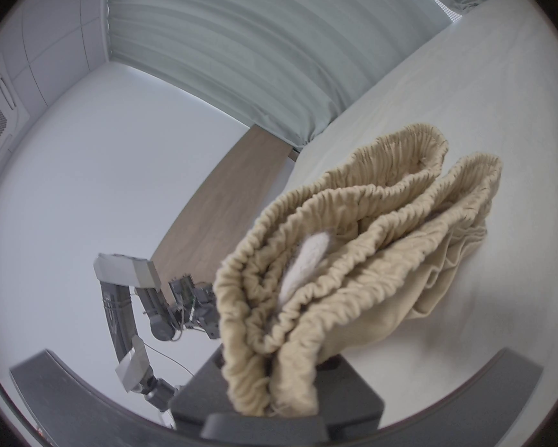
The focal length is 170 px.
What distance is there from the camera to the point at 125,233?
0.758 m

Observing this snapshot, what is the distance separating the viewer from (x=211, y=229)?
95.2 cm

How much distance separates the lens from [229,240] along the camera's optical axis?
97.4 centimetres

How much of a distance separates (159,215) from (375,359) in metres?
1.132

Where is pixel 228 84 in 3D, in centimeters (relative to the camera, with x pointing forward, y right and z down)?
(102.1, -39.0, -107.9)

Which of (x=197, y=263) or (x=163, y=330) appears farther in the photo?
(x=197, y=263)

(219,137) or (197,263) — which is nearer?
(197,263)

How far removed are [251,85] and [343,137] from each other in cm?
85.4

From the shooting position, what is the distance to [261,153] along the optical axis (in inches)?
48.49

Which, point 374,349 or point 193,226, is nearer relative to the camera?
point 374,349

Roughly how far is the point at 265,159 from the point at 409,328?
4.168ft

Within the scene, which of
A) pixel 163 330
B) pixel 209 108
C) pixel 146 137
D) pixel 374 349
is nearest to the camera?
pixel 374 349

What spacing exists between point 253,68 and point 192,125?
63.7 centimetres

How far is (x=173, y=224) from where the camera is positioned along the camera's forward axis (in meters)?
0.875

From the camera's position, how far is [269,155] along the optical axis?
1.253 metres

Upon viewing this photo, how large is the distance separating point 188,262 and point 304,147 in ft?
3.967

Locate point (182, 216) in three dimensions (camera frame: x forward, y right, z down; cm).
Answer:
(90.5, -57.7, -3.8)

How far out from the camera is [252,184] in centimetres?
113.5

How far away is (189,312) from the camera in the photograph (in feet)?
1.012

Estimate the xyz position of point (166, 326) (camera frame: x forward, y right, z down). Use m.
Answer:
(0.285, -0.245, 0.227)

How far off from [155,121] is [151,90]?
449 mm

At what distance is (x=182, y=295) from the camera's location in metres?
0.314

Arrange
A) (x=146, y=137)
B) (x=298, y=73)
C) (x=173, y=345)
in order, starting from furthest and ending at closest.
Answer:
(x=146, y=137) > (x=298, y=73) > (x=173, y=345)
